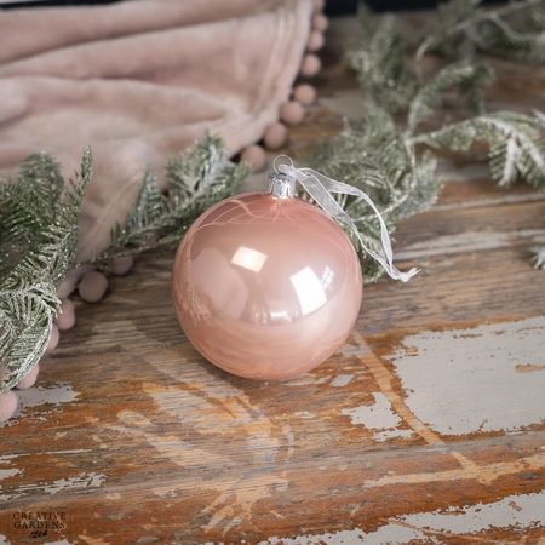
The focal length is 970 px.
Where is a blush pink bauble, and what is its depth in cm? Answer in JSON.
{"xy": [267, 284], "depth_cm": 50.0}
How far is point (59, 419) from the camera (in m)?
0.538
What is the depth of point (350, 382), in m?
0.561
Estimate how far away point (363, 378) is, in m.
0.564
